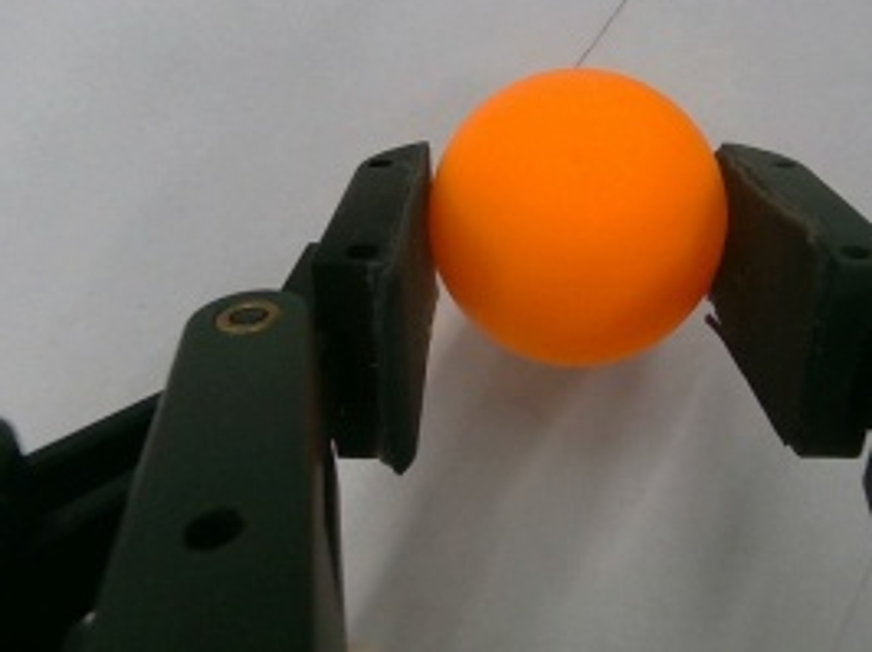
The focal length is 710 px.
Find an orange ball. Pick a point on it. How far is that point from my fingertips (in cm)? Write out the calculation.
Where the fingertips would meet: at (559, 235), depth ~ 10.8 cm
Orange ball: at (578, 191), depth ~ 9.0 cm
Ahead = object depth - fingertip depth = 9.0 - 10.8 = -1.8 cm
Right of the fingertips ~ 0.2 cm
Down from the fingertips ~ -0.5 cm
Total distance = sqrt(ahead**2 + right**2 + down**2) = sqrt((-1.8)**2 + 0.2**2 + (-0.5)**2) = 1.9 cm
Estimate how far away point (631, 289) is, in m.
0.091
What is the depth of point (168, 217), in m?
0.133
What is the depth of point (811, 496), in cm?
12.2
